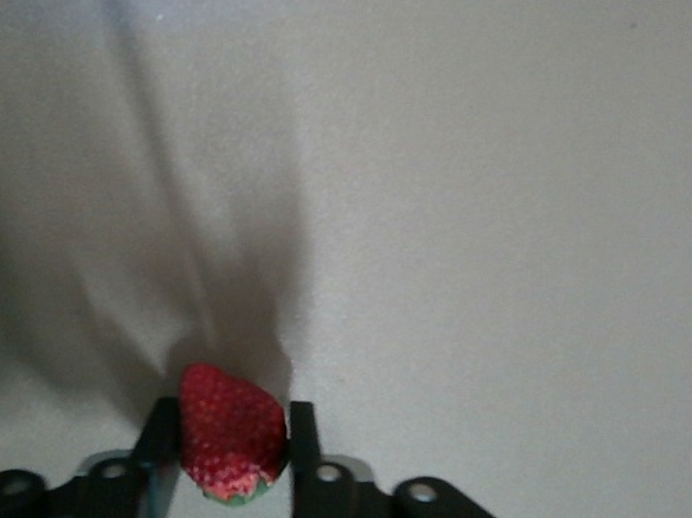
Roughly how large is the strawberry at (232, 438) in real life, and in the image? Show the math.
Real size ~ 3.3 cm
Edge pixels: (232, 375), (232, 504)
Apparent size = 504 - 375 = 129 px
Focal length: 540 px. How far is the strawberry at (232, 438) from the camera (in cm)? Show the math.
Distance = focal length * real size / apparent size = 540 * 3.3 / 129 = 13.8 cm
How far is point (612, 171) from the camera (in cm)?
16.4
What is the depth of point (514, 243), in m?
0.164
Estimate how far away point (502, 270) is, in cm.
16.7
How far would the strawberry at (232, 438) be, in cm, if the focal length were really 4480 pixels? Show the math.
Distance = focal length * real size / apparent size = 4480 * 3.3 / 129 = 114.6 cm
